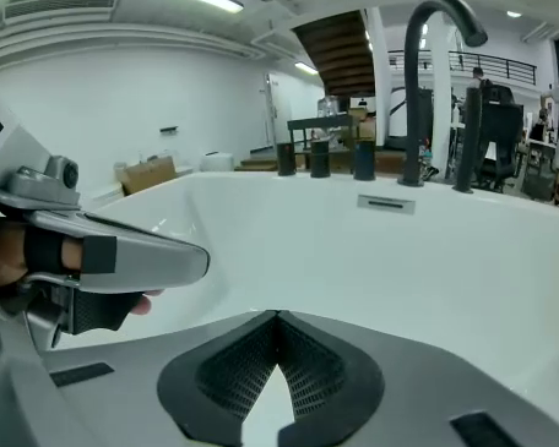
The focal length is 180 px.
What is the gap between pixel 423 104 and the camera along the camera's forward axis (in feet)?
6.77

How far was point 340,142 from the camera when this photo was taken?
2.90 meters

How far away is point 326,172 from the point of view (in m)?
0.40

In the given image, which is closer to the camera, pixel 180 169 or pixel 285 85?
pixel 180 169

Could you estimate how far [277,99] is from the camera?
434.1 centimetres

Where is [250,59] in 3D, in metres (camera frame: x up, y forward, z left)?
(3.714, 3.363, 0.667)

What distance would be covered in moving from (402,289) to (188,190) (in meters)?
0.78

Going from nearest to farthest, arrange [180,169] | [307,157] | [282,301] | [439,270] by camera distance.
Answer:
[439,270], [282,301], [180,169], [307,157]

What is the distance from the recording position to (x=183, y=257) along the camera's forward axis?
4.52 inches

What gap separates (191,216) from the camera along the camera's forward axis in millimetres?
711

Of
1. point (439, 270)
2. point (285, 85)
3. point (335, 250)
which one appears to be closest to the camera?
point (439, 270)

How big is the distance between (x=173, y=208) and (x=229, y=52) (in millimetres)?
3997

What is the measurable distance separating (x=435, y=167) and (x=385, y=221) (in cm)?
265.2

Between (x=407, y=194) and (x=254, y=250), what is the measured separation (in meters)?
0.46

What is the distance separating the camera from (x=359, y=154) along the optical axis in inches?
13.31

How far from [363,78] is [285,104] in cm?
217.3

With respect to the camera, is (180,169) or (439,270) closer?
(439,270)

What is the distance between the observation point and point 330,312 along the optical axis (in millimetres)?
514

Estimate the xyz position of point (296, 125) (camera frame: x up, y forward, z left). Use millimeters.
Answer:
(1432, 2515, -238)

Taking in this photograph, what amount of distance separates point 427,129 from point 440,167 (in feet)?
2.31

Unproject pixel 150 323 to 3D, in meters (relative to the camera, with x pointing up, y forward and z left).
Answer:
(-0.351, 0.529, 0.451)

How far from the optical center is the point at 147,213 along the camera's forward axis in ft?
1.92

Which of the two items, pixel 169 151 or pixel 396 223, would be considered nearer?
pixel 396 223
